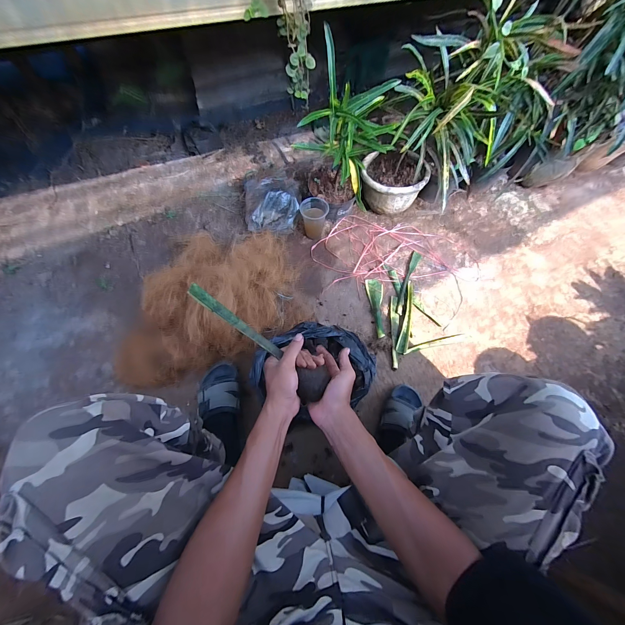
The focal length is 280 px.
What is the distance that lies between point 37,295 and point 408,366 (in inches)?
44.65

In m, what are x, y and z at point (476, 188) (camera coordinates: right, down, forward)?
(0.613, -0.464, 1.041)

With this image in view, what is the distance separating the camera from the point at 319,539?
0.375 meters

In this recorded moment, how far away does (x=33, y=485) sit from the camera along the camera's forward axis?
0.262 meters

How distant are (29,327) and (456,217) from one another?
141.8cm

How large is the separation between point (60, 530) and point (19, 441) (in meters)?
0.098

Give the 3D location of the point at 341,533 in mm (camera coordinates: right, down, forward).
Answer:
(41, 309, 389)

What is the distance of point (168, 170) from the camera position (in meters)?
1.035

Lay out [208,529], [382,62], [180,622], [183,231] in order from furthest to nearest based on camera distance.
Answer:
[382,62] > [183,231] > [208,529] > [180,622]

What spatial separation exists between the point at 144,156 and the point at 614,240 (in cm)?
175.2

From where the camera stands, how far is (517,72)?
2.153 feet

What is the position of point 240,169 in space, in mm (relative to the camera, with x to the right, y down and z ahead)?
(-270, -534, 1040)

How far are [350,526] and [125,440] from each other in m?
0.320

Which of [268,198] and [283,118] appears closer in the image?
[268,198]

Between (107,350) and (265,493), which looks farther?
(107,350)

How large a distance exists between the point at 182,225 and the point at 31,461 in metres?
0.824

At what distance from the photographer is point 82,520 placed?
268 mm

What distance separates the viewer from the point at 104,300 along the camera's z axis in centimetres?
83.8

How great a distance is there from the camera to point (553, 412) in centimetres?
33.1

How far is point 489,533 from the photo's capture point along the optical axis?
327 mm

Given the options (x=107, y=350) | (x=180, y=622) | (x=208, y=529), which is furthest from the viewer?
(x=107, y=350)

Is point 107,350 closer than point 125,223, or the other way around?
point 107,350

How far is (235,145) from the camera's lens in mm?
1083
